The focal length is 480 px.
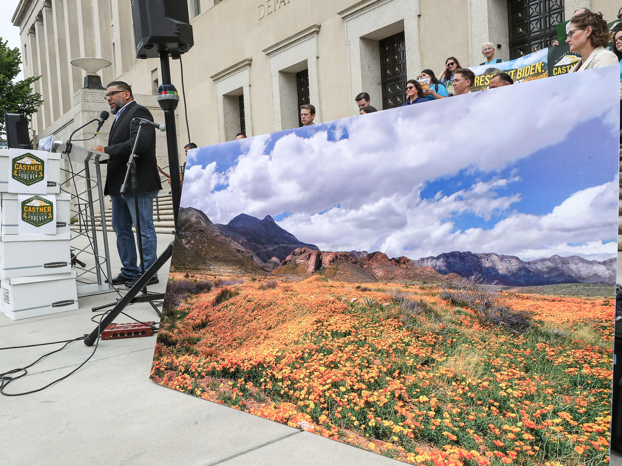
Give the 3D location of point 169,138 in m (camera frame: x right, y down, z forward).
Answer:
(-1.05, -0.70, 3.56)

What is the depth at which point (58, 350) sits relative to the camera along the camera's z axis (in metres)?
3.37

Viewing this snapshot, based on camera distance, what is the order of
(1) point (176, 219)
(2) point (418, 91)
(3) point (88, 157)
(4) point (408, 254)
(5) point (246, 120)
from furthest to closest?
1. (5) point (246, 120)
2. (2) point (418, 91)
3. (3) point (88, 157)
4. (1) point (176, 219)
5. (4) point (408, 254)

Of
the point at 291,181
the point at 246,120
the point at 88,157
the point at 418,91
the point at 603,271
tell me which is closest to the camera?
the point at 603,271

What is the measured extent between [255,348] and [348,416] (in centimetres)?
62

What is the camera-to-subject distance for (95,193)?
20432 millimetres

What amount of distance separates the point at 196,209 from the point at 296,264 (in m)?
0.83

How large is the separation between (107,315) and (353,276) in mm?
2133

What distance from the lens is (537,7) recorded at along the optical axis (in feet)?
30.7

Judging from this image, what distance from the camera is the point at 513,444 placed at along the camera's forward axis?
1.59 m

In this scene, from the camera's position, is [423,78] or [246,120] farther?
[246,120]

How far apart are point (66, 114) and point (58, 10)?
1918cm

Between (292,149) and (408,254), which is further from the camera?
(292,149)

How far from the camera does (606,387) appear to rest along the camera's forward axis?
157 centimetres

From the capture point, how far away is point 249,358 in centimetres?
234

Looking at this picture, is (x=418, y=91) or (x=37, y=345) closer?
(x=37, y=345)

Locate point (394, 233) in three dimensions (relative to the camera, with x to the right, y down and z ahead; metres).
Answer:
(0.36, 0.00, 2.10)

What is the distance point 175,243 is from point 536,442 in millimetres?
2136

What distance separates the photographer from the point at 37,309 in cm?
454

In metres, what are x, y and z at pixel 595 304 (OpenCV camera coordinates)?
(0.97, 0.24, 1.65)

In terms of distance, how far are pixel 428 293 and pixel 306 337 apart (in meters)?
0.60

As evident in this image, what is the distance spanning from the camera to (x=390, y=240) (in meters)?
2.11

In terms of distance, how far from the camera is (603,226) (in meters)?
1.65
